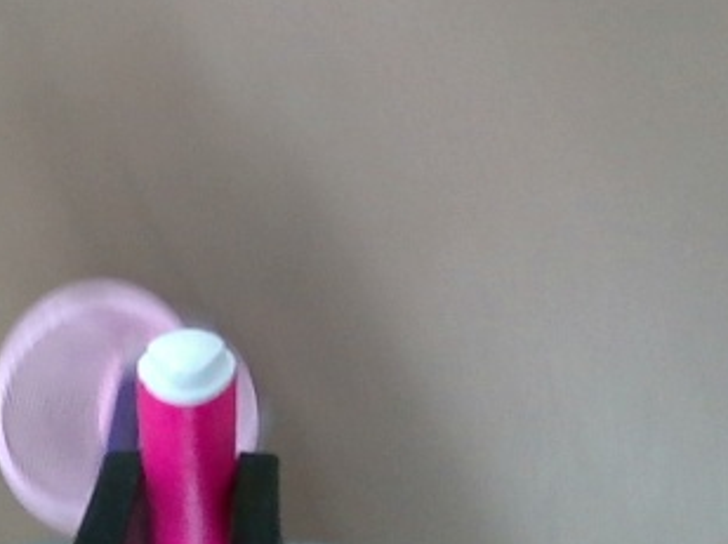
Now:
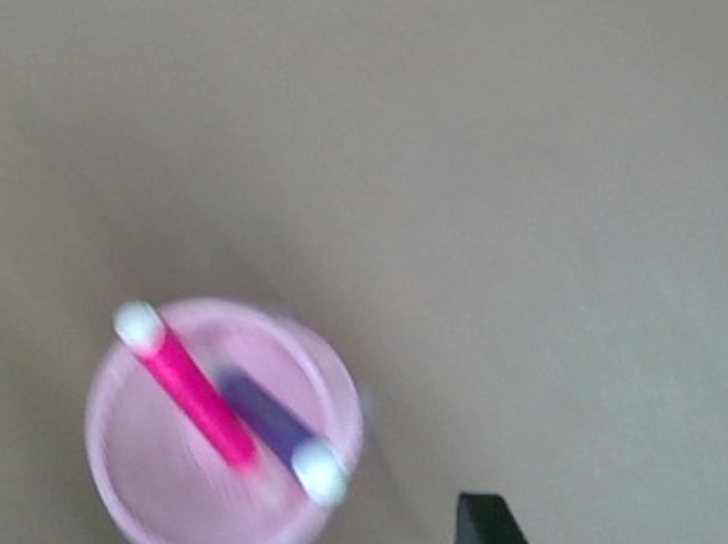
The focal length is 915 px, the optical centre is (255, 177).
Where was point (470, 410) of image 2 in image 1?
[360, 448]
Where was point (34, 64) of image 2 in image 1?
[38, 71]
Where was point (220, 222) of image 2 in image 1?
[171, 238]
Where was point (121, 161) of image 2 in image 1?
[96, 169]
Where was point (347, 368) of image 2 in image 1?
[258, 390]
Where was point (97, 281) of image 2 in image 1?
[53, 273]
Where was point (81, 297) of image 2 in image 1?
[36, 285]
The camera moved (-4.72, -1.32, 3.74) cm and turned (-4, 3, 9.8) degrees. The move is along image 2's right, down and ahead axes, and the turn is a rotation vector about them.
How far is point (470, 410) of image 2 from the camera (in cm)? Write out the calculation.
Match in image 1: (360, 448)
Lens distortion: small
Without the rotation = (360, 448) rotated by (4, -3, -9.8) degrees = (349, 362)
Parallax in x = 349 − 470 = -121 px
Pixels from centre = 349 − 255 = 94 px
Depth = (focal length × move right − pixels from centre × move ahead) ÷ parallax = (915 × (-4.72) − 94 × 3.74) ÷ (-121) = (-4318.8 − 351.56) ÷ (-121) = -4670.36 ÷ (-121) = 38.6 cm
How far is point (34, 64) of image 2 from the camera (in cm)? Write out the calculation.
Match in image 1: (38, 71)
Lens distortion: small
Without the rotation = (38, 71) rotated by (4, -3, -9.8) degrees = (-36, 48)
Parallax in x = -36 − 34 = -70 px
Pixels from centre = -36 − 255 = -291 px
Depth = (focal length × move right − pixels from centre × move ahead) ÷ parallax = (915 × (-4.72) − (-291) × 3.74) ÷ (-70) = (-4318.8 − (-1088.34)) ÷ (-70) = -3230.46 ÷ (-70) = 46.1 cm
